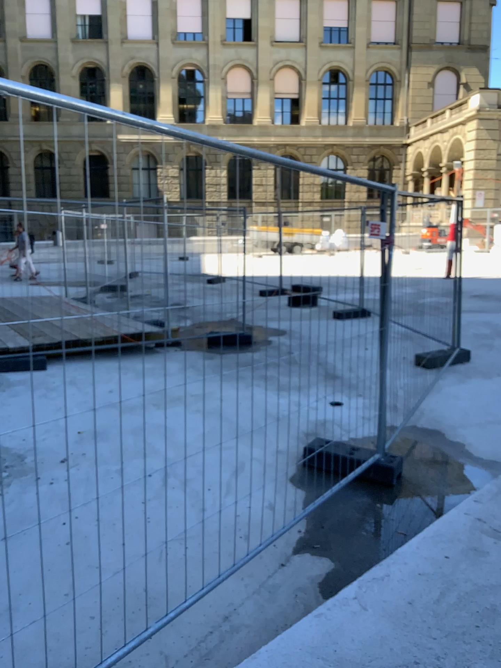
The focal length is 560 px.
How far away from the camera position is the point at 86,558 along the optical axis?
290cm

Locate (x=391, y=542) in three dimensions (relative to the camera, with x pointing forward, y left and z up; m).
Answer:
(3.11, -0.77, -1.16)

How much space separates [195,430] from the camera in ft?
15.8

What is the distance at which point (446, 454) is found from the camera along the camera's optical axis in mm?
4289

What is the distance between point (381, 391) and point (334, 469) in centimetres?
71

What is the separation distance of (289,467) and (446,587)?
1.71m

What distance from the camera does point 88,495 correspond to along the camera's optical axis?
3.62 meters

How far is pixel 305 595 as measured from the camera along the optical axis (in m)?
2.65

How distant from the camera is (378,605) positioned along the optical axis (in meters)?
2.31

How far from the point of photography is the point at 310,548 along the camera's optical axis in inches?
120

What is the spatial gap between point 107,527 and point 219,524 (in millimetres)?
640

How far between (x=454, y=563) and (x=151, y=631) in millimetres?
1410

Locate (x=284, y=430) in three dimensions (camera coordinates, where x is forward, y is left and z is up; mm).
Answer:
(4797, -280, -840)

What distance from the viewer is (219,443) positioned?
14.8ft

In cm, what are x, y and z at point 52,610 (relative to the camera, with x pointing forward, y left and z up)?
(251, 89, -124)

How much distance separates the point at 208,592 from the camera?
2596 mm
